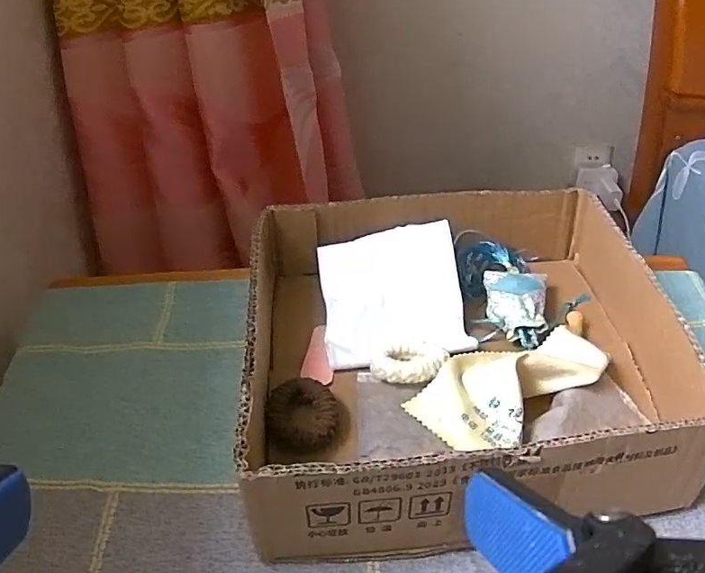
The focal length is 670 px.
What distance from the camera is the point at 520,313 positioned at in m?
0.427

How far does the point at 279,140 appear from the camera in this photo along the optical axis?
77.5 centimetres

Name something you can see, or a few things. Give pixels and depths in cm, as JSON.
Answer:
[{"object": "table cloth", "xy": [112, 376], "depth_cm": 43.6}, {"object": "yellow cloth", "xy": [491, 394], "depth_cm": 36.2}, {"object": "white folded cloth", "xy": [392, 290], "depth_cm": 44.8}, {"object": "blue pouch", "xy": [518, 299], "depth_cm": 43.8}, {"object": "brown scrunchie", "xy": [306, 416], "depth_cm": 36.9}, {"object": "open cardboard box", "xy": [376, 509], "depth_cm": 29.8}]

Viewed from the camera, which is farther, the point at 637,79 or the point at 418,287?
the point at 637,79

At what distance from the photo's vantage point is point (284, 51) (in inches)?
28.51

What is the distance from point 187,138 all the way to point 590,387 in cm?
52.7

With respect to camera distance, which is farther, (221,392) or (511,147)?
(511,147)

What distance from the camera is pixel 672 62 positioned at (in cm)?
99.3

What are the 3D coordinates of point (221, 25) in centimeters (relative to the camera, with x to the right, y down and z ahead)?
(-13.3, -28.1, 67.2)

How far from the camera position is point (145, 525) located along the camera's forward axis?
33.9 centimetres

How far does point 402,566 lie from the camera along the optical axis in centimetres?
32.1

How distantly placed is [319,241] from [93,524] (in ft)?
0.844

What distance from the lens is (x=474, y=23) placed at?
1.101 metres

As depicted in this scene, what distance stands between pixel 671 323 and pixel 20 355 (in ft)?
1.462

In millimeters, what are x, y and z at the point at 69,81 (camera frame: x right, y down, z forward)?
(-302, -228, 663)

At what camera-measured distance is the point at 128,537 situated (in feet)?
1.087

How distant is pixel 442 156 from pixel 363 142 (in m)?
0.154

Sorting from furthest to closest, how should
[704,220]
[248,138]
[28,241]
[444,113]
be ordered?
[444,113]
[704,220]
[248,138]
[28,241]
